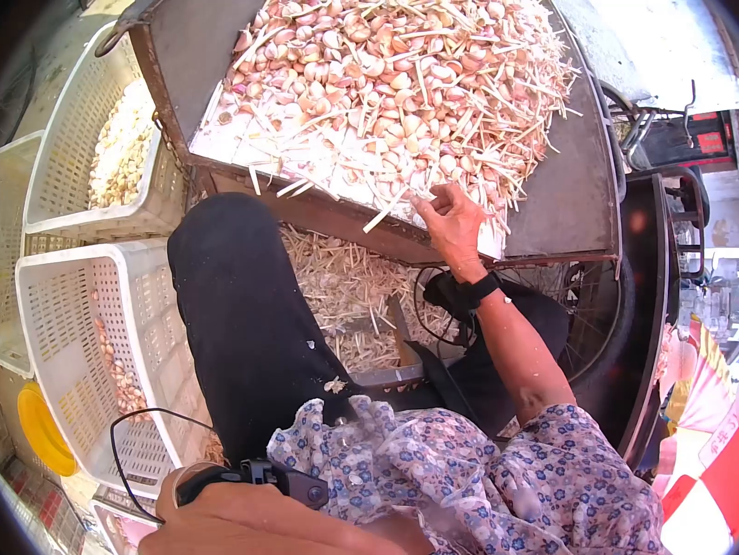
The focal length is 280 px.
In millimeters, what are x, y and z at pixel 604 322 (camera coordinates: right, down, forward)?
(602, 107, 538)

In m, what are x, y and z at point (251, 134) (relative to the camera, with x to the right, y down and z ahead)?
(-0.159, -0.191, 0.321)

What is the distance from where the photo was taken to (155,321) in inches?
15.44

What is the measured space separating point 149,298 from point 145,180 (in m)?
0.196

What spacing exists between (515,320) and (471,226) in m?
0.126

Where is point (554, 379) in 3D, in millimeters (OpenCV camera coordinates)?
(215, 117, 263)

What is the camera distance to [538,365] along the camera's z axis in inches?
10.88

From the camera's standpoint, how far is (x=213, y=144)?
303mm

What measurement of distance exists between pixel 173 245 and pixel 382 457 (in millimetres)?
273

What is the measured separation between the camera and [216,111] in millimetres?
297

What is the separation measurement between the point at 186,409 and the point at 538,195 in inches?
32.80

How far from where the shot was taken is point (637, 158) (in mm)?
3874

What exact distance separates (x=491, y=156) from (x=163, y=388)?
719mm

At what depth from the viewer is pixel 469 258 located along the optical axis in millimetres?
332

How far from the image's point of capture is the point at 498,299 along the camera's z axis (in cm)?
31.6

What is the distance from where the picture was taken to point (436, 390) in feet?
1.238

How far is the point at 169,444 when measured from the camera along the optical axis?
333mm

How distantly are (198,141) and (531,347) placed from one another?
1.616ft
